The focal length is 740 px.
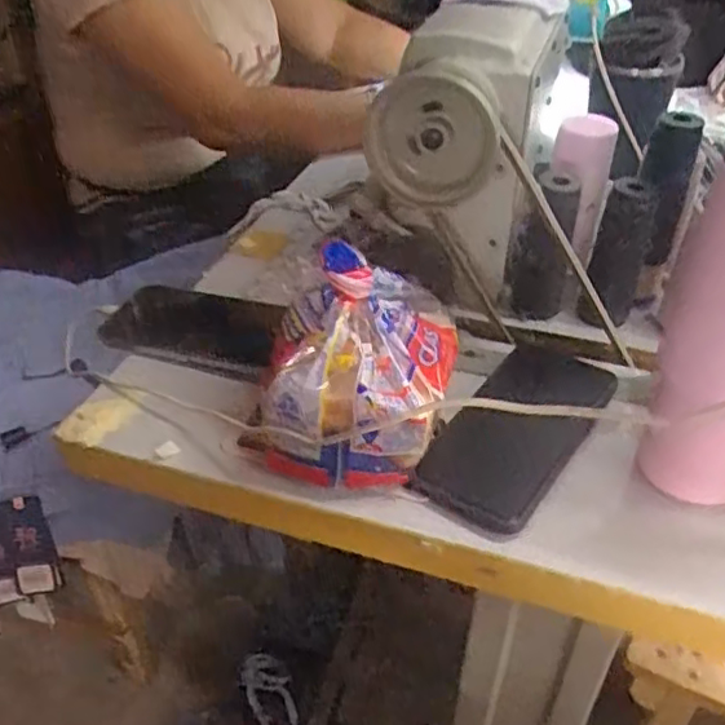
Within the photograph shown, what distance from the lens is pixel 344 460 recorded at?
0.448 m

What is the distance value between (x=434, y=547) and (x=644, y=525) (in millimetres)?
132

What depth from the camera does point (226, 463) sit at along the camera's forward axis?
488 millimetres

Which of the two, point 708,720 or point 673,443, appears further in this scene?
point 708,720

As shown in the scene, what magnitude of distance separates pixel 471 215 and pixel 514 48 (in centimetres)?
11.5

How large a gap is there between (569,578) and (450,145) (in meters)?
0.289

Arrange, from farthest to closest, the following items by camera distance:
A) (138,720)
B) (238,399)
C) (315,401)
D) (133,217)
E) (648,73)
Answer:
(138,720) > (133,217) > (648,73) > (238,399) > (315,401)

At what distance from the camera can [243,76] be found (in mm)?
875

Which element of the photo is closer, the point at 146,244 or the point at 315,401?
the point at 315,401

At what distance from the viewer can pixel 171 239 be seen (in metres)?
0.957

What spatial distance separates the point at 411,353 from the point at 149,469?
0.196 metres

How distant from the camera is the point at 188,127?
84.8 cm

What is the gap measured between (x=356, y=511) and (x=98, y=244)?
697 millimetres

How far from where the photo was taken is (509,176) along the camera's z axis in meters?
0.537

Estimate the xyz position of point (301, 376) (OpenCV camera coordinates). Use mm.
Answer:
(-36, 8, 434)

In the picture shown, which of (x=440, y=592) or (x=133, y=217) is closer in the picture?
(x=133, y=217)

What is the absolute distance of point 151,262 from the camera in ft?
3.062

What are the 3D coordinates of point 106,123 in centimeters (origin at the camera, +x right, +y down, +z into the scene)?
(-30.4, -28.4, 87.6)

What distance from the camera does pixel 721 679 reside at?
0.667 meters

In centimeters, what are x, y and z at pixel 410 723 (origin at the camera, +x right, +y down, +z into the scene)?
(6.9, 51.9, 105.9)

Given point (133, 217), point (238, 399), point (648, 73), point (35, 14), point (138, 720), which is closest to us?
point (238, 399)

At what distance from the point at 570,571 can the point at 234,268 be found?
0.372 m

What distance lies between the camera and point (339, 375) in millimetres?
443
